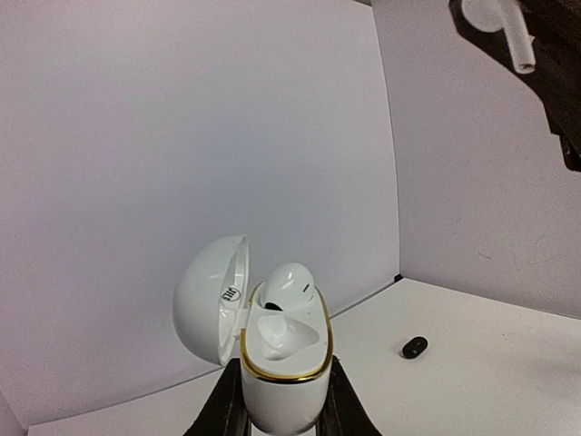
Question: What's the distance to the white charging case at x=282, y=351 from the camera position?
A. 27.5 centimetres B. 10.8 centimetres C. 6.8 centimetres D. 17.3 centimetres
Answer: C

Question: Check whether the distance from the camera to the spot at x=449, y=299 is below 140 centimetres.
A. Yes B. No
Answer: A

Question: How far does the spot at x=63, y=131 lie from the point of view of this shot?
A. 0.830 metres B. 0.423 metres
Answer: B

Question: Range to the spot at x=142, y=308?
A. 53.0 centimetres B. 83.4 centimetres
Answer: A

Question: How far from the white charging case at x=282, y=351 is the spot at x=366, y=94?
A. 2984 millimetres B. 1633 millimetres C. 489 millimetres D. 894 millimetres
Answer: D

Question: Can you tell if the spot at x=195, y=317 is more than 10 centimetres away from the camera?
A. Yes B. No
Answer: B

